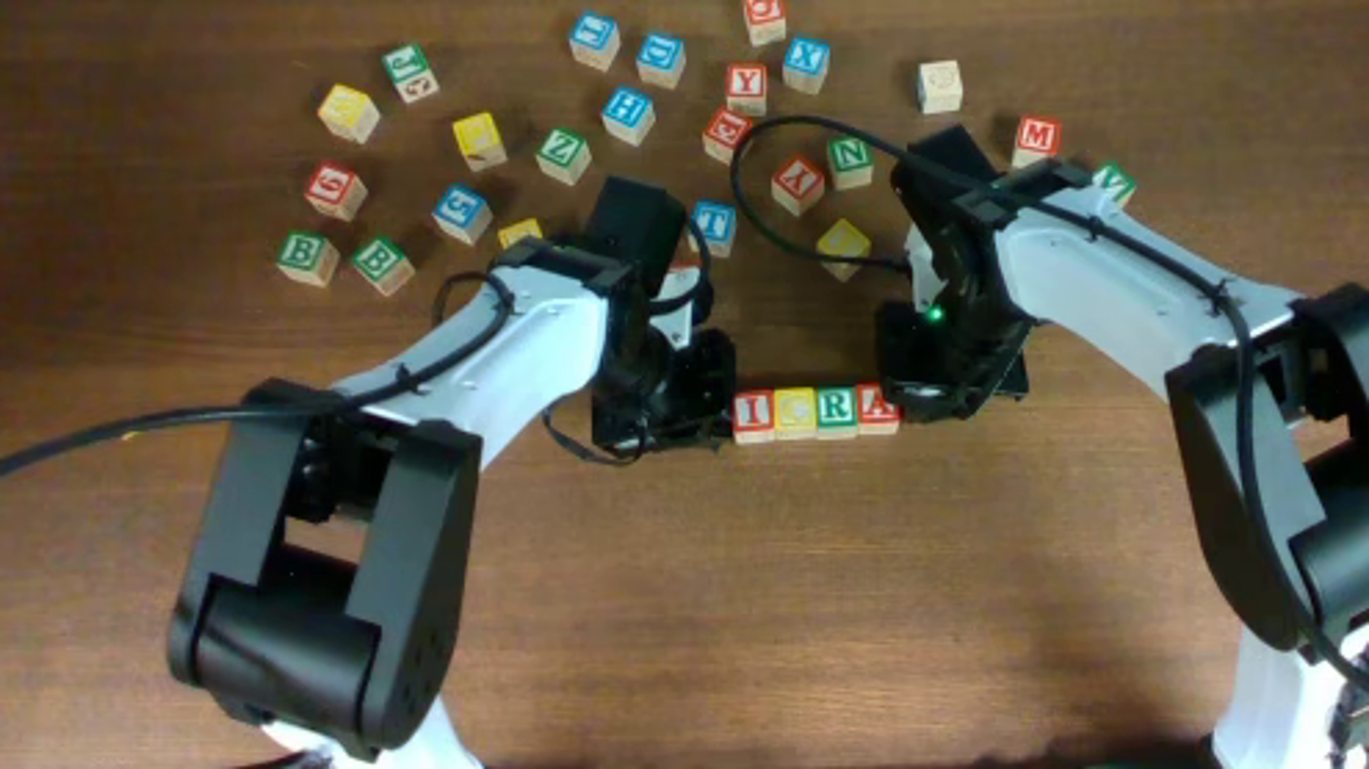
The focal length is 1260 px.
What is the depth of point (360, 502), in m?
0.513
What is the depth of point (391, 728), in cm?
47.1
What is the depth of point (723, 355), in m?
0.831
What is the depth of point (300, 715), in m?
0.475
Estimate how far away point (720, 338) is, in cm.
83.8
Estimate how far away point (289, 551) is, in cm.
49.8
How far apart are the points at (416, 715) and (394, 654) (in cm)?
4.5
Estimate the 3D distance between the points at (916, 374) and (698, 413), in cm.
14.4
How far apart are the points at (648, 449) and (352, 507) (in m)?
0.338
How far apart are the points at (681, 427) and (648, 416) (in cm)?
2.5
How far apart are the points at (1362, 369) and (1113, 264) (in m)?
0.130
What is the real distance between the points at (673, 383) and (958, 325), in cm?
18.4
